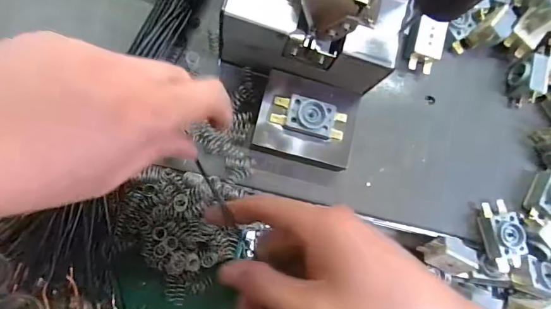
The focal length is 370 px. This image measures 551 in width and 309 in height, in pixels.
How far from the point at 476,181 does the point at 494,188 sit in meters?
0.017

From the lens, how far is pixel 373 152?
0.329 meters

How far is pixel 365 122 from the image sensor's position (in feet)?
1.085

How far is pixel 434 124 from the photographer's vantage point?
345mm

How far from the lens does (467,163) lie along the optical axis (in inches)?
13.56

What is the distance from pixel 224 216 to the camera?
0.733 ft

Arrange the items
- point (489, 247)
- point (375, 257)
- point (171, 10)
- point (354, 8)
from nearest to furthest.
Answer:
point (375, 257)
point (354, 8)
point (171, 10)
point (489, 247)

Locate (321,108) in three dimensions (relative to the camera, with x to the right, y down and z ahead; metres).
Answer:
(0.037, -0.036, 0.292)

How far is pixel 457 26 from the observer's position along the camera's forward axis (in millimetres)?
340

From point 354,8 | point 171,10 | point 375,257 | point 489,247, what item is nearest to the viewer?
point 375,257

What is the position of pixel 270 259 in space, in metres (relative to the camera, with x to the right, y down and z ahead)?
(-0.003, 0.063, 0.220)

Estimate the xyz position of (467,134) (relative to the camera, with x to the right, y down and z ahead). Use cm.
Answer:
(18.2, -1.9, 34.9)

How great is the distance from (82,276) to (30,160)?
0.599ft

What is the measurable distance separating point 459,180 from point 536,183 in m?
0.074

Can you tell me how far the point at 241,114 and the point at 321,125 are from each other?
0.067 metres

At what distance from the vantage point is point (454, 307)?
18.9cm

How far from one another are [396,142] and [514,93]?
0.431 feet

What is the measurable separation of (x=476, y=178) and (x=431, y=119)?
6.8 cm

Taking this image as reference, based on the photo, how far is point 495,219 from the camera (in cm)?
32.3

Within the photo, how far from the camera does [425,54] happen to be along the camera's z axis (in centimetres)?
33.1

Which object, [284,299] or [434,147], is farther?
[434,147]

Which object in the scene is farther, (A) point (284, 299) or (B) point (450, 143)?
(B) point (450, 143)

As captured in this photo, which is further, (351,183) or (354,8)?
(351,183)
